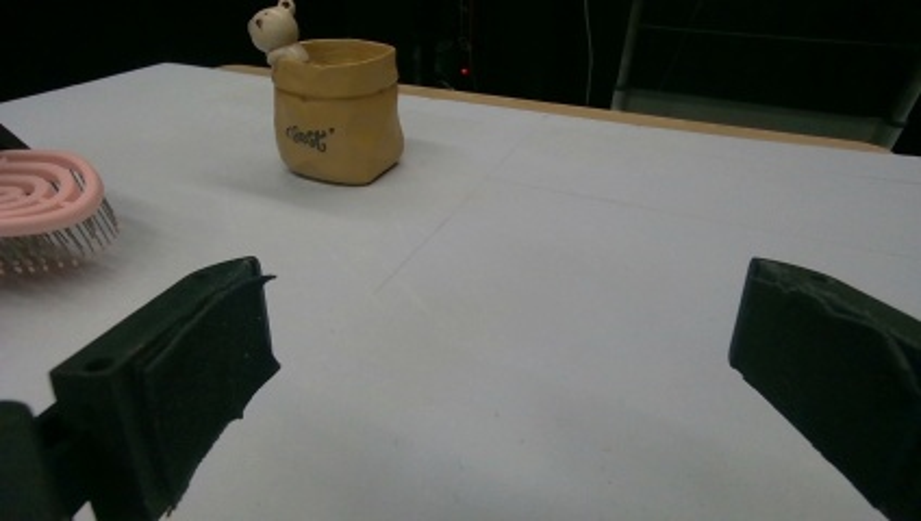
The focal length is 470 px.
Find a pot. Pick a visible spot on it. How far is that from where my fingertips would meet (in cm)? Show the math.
Where the fingertips would meet: at (496, 287), depth ≈ 11.2 cm
Pot: at (335, 107), depth ≈ 27.9 cm
Ahead = object depth − fingertip depth = 27.9 − 11.2 = 16.7 cm
Right of the fingertips ≈ -8.2 cm
Down from the fingertips ≈ -9.7 cm
Total distance = √(ahead² + right² + down²) = √(16.7² + (-8.2)² + (-9.7)²) = 21.0 cm
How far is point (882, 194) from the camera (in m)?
0.295
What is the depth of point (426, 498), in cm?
14.1
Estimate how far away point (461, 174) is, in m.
0.325
